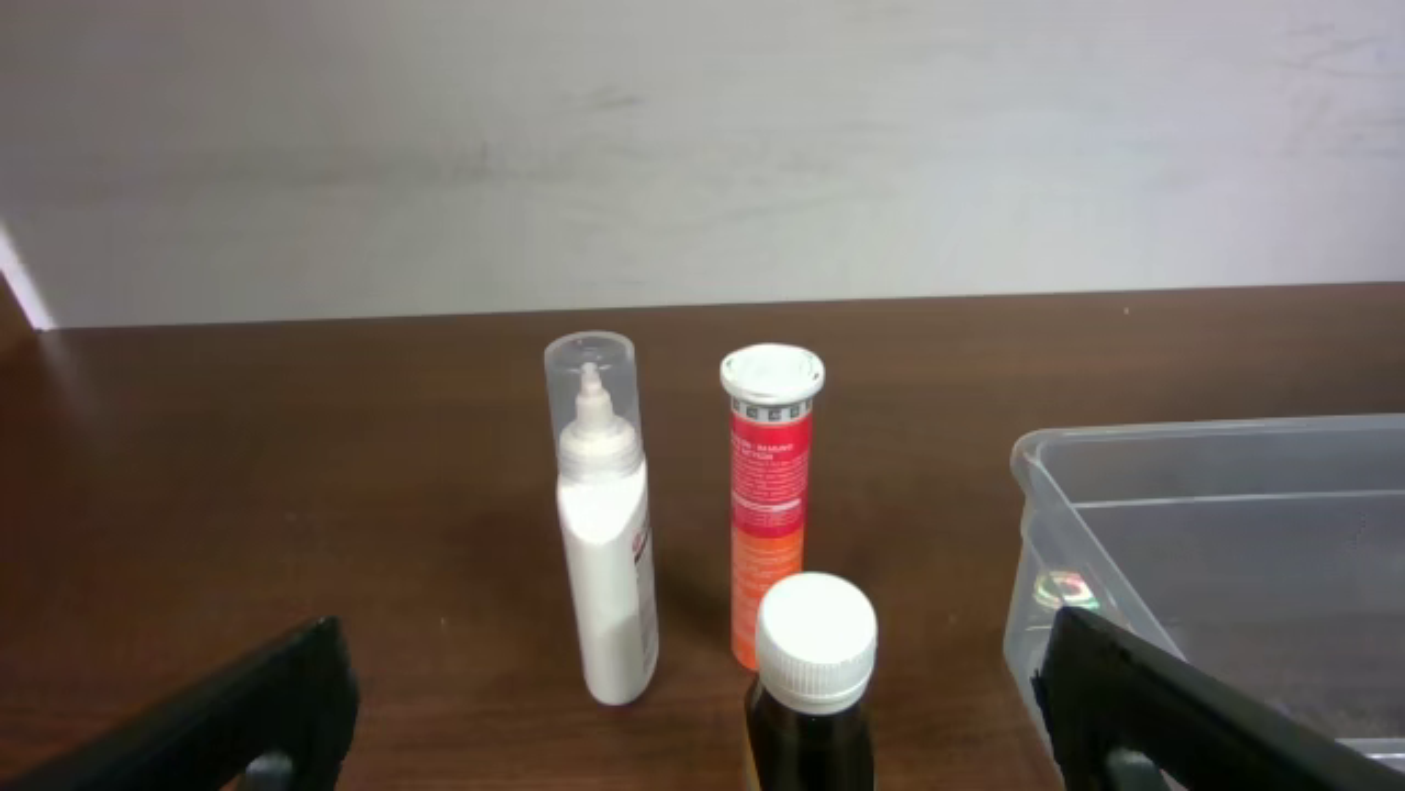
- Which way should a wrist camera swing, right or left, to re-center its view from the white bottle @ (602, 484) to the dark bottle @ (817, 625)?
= right
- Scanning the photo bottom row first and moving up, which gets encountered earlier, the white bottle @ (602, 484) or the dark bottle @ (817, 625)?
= the dark bottle
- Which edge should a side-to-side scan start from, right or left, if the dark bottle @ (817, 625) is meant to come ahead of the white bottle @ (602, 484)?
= right
